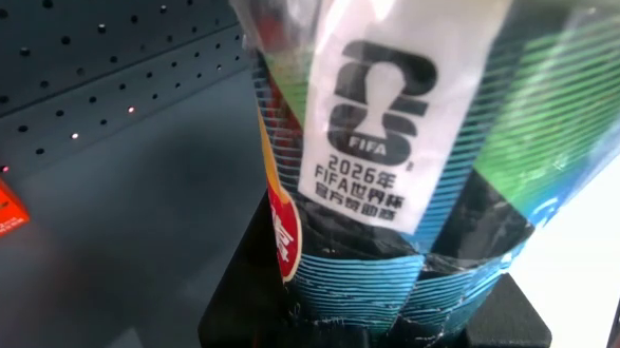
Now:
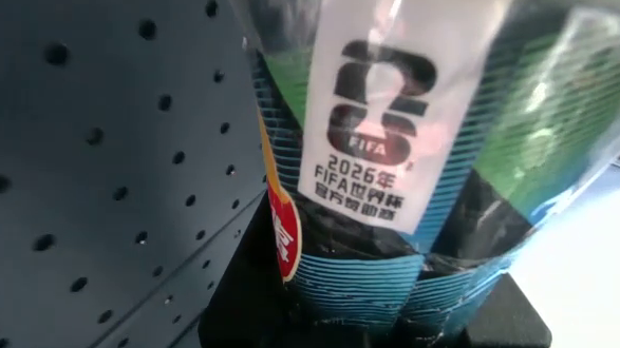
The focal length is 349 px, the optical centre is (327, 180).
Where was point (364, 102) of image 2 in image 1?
moved
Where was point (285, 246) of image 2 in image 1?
on the gripper
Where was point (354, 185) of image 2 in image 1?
moved
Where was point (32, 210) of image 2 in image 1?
out of view
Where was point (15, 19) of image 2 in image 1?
out of view
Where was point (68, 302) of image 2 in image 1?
[158, 14]
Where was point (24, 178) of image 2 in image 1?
out of view
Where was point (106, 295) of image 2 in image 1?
[171, 24]
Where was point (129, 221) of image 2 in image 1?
out of view
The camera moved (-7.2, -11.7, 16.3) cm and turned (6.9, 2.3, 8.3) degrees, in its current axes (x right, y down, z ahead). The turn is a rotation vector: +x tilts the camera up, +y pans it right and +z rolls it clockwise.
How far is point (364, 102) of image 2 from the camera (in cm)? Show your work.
Same point in image 1: it moved, so can't triangulate
Depth by eye: about 4.2 cm
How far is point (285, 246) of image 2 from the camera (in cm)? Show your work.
Same point in image 1: it moves with the camera, so can't triangulate
Depth by eye: about 6.3 cm
